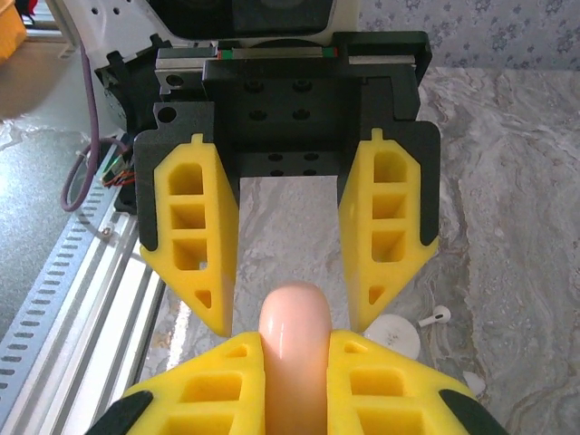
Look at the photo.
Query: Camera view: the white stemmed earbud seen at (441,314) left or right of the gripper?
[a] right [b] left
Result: a
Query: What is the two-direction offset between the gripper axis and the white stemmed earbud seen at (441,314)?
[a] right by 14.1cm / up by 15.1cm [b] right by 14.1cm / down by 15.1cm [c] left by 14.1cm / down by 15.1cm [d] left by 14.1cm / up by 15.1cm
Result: b
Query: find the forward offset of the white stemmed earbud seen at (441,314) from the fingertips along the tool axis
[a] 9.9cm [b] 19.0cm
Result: b
